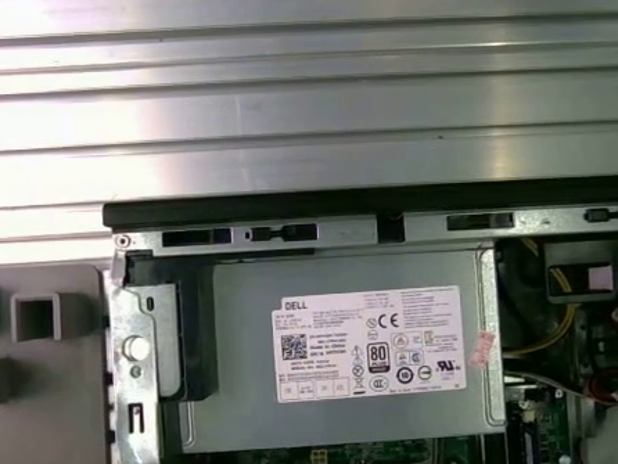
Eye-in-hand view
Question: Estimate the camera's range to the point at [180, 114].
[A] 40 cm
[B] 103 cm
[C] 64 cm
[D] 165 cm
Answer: A

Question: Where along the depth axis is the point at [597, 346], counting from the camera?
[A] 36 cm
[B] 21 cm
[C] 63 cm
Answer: A

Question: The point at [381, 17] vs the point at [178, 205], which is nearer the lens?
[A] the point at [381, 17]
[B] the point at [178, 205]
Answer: B

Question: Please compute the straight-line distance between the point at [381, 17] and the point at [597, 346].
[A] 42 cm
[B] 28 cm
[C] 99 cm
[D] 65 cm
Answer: B

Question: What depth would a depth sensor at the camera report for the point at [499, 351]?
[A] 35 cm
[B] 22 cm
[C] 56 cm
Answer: B

